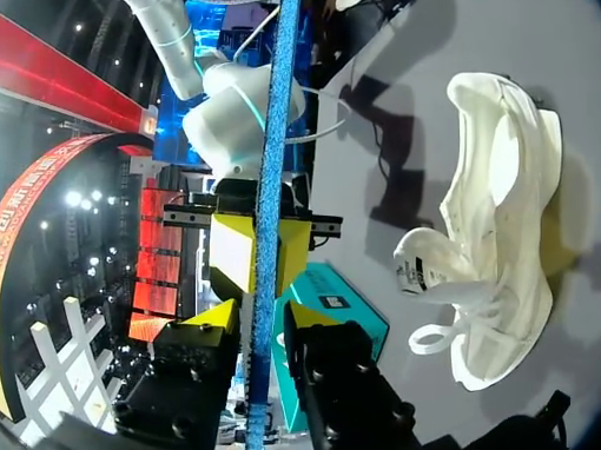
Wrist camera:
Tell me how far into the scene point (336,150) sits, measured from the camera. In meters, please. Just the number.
0.724

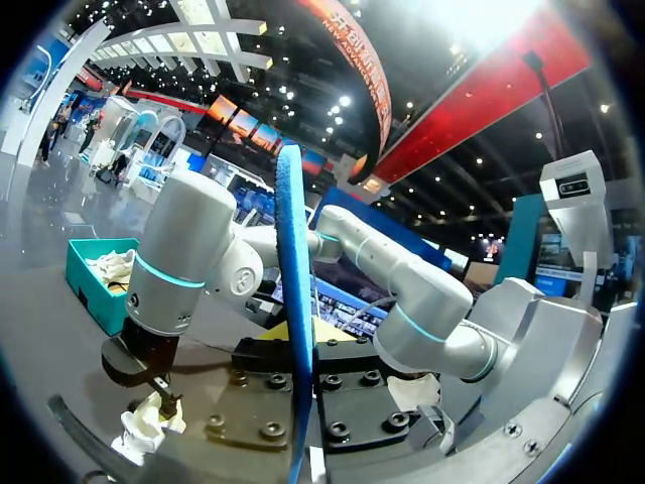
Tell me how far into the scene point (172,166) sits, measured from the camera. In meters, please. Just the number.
4.794

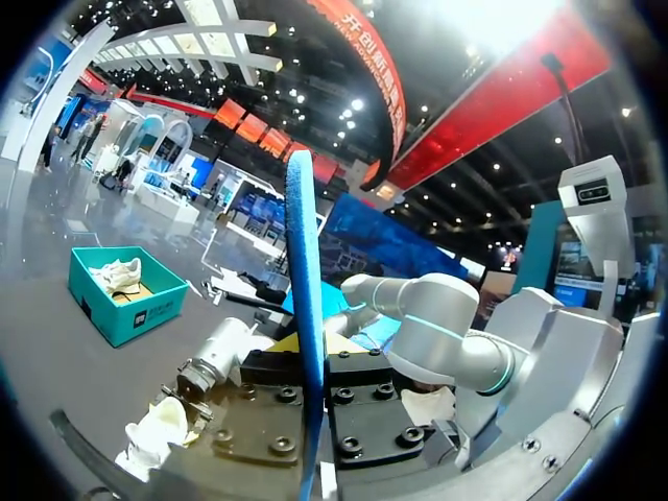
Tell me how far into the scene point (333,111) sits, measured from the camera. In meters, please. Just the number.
5.337

